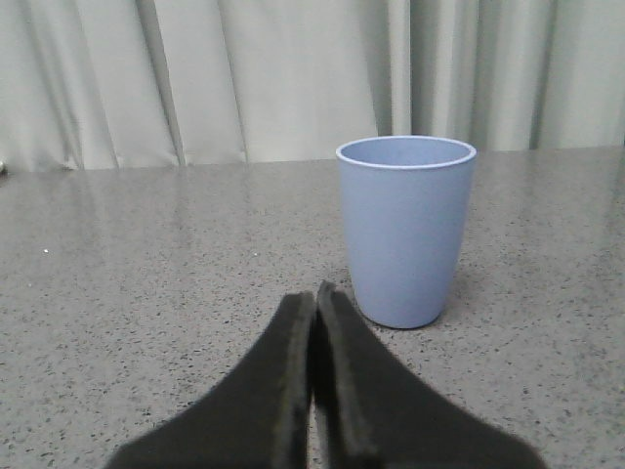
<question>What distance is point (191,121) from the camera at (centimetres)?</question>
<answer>64.4</answer>
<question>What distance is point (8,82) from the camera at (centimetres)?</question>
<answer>62.5</answer>
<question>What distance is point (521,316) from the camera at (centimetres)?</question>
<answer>29.9</answer>
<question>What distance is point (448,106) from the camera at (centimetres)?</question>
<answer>66.7</answer>
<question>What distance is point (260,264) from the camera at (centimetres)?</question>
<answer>37.9</answer>
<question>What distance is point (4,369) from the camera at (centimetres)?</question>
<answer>26.8</answer>
